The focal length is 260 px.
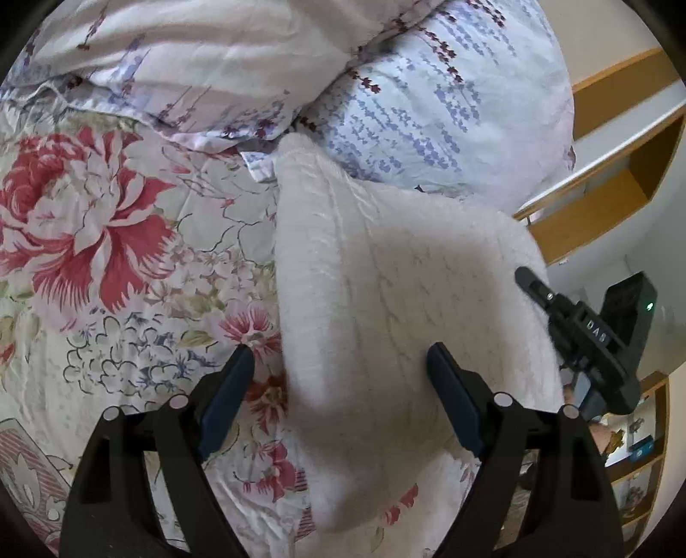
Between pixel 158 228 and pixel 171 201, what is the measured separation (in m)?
0.019

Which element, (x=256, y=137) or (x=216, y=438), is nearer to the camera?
(x=216, y=438)

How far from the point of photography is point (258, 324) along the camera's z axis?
0.440 feet

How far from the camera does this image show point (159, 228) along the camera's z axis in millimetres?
108

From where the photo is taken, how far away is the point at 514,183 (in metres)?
0.311

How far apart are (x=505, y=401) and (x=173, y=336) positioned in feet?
0.425

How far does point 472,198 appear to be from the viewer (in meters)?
0.318

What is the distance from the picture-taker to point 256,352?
0.126 m

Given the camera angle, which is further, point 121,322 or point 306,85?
point 306,85

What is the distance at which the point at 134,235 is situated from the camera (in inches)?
3.81

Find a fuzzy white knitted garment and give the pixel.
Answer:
(385,291)

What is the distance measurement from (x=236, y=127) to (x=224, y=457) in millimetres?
194

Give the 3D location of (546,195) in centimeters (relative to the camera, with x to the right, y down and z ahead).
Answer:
(60.0, -24.7, 57.0)

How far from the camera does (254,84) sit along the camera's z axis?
12.4 centimetres

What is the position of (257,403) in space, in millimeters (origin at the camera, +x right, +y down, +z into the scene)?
(-41, 59, 113)

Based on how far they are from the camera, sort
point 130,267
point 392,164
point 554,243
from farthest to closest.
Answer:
point 554,243 > point 392,164 > point 130,267

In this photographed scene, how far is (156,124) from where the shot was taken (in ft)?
0.385

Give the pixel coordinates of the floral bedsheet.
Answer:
[106,257]

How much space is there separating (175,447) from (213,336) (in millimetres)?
64
